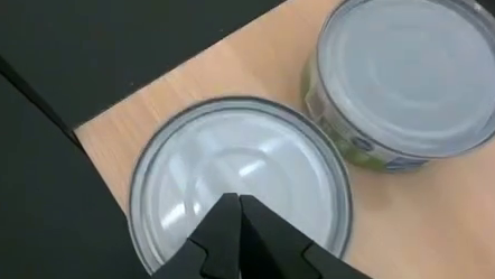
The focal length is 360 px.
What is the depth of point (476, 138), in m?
0.146
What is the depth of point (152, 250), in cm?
13.2
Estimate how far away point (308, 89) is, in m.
0.170
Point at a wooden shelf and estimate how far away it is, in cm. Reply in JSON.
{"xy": [474, 222], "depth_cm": 16.6}
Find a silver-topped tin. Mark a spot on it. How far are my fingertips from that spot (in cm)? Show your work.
Where the fingertips would meet: pixel (241, 206), depth ~ 10.9 cm
Silver-topped tin: pixel (237, 183), depth ~ 14.2 cm
Ahead = object depth - fingertip depth = 14.2 - 10.9 = 3.3 cm
Right of the fingertips ~ 0.2 cm
Down from the fingertips ~ -0.3 cm
Straight-line distance = sqrt(ahead**2 + right**2 + down**2) = sqrt(3.3**2 + 0.2**2 + (-0.3)**2) = 3.3 cm
